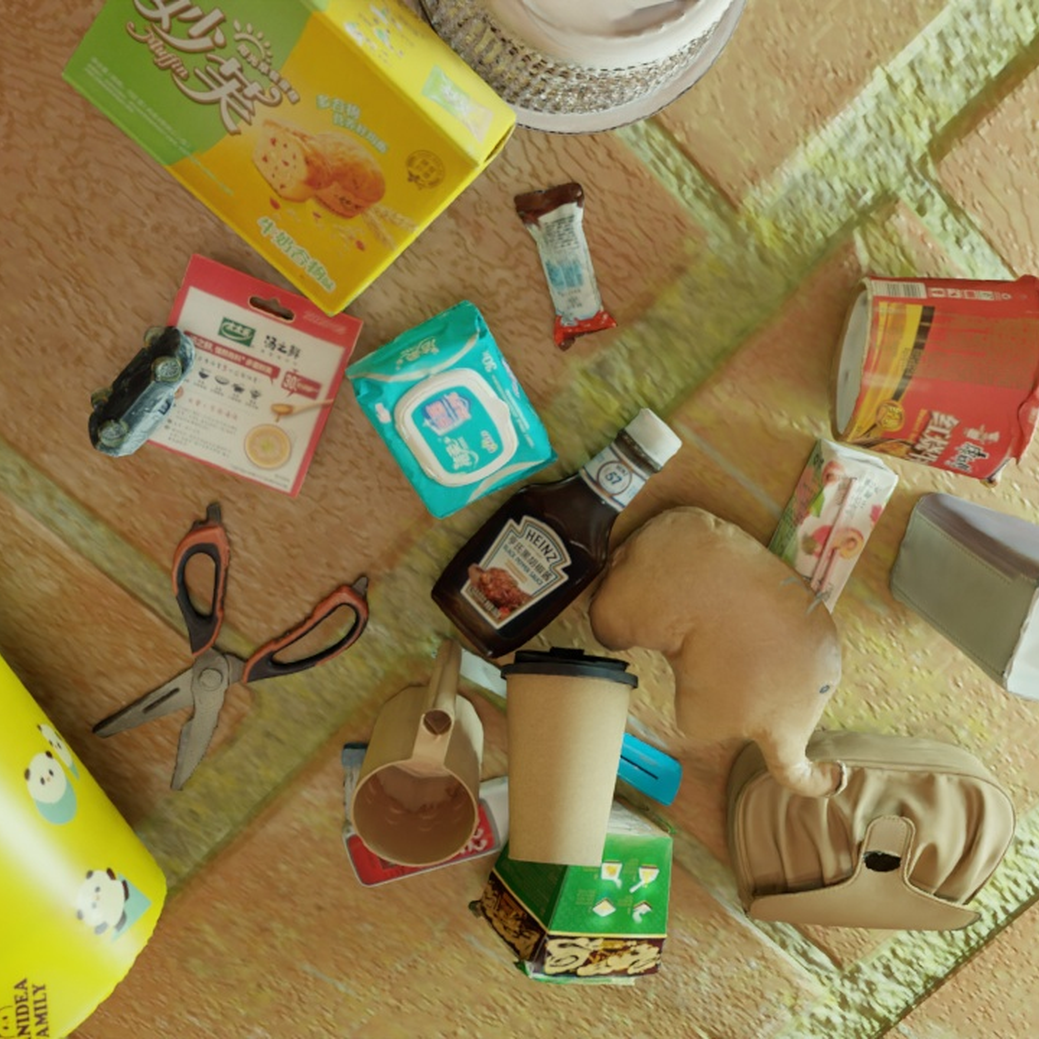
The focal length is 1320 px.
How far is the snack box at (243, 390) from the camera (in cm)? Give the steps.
Endpoints: (279, 287), (211, 465)
Physical size ≈ 12.2 cm
Size in the image = √((279 - 211)² + (465 - 287)²) = 191 px
Distance = focal length · physical size / size in the image = 1320 · 12.2 / 191 = 84.3 cm
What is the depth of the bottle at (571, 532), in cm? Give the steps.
Endpoints: (459, 633), (667, 425)
Physical size ≈ 19.9 cm
Size in the image = √((667 - 459)² + (633 - 425)²) = 294 px
Distance = focal length · physical size / size in the image = 1320 · 19.9 / 294 = 89.3 cm
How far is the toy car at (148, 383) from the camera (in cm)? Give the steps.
Endpoints: (190, 338), (94, 449)
Physical size ≈ 8.9 cm
Size in the image = √((190 - 94)² + (449 - 338)²) = 147 px
Distance = focal length · physical size / size in the image = 1320 · 8.9 / 147 = 79.9 cm
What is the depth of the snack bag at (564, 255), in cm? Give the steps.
Endpoints: (545, 188), (589, 334)
Physical size ≈ 9.8 cm
Size in the image = √((589 - 545)² + (334 - 188)²) = 152 px
Distance = focal length · physical size / size in the image = 1320 · 9.8 / 152 = 85.1 cm
